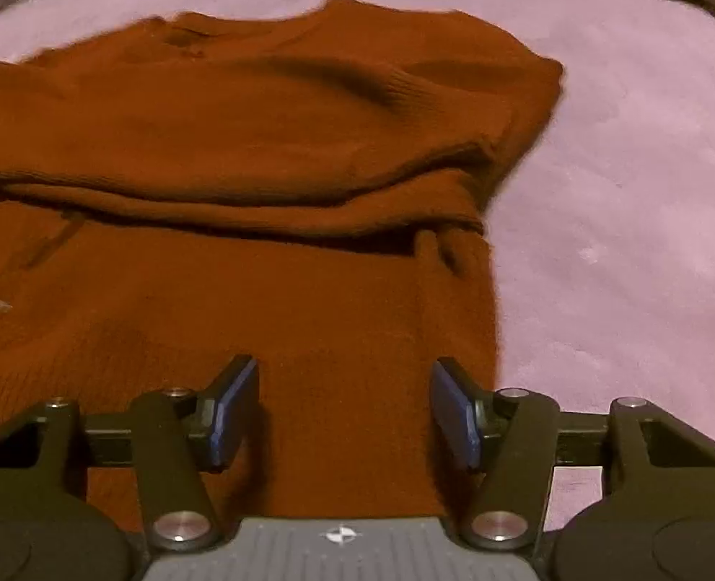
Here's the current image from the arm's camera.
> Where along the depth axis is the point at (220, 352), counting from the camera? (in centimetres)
20.1 centimetres from the camera.
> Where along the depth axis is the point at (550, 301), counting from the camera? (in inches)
Approximately 8.0 inches.
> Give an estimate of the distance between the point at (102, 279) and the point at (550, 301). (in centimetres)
I get 19.7 centimetres.
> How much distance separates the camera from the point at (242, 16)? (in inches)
Estimated at 16.0 inches.
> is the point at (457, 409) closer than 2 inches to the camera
no
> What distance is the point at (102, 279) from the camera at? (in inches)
I'd say 9.1 inches.
